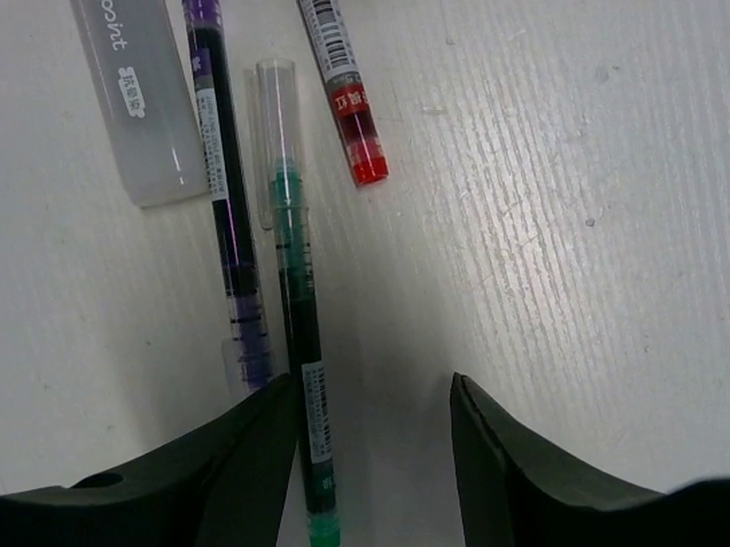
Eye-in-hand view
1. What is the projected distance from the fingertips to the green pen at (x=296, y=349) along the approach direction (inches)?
0.4 in
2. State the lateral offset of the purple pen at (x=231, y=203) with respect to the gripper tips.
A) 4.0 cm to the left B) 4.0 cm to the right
A
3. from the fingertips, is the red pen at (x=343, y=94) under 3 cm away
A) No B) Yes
A
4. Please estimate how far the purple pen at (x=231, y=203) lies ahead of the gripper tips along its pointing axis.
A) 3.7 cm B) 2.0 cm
A
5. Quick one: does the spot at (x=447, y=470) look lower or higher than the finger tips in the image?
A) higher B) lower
B
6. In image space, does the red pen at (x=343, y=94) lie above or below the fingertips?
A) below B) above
B
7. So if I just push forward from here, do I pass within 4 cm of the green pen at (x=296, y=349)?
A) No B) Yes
B
